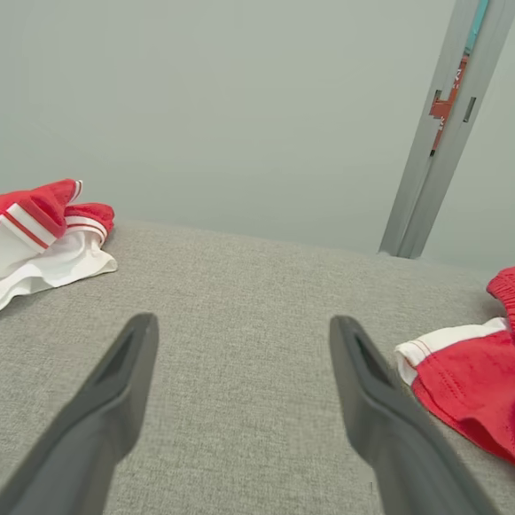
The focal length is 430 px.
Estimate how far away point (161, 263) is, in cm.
37.2
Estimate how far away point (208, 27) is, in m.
0.603
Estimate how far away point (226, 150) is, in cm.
69.1
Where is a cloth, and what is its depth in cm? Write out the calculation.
Pixel: (39, 253)
Edge pixels: (14, 204), (49, 288)
Apparent size = √((49 - 14)² + (288 - 204)²) = 91 px
Physical size ≈ 6.5 cm
Depth = focal length × physical size / apparent size = 430 × 6.5 / 91 = 30.7 cm
